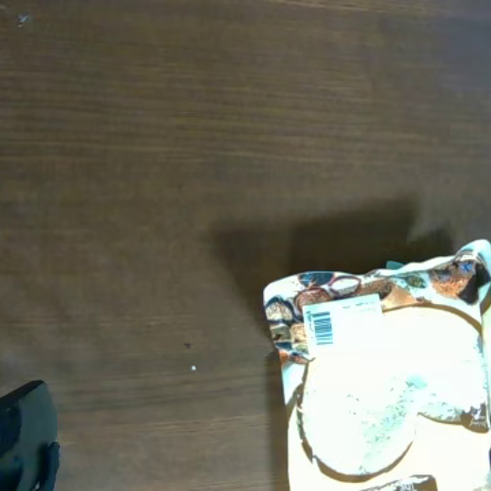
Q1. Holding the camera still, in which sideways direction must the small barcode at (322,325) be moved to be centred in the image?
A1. Left.

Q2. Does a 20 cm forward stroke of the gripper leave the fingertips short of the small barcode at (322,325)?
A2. No.

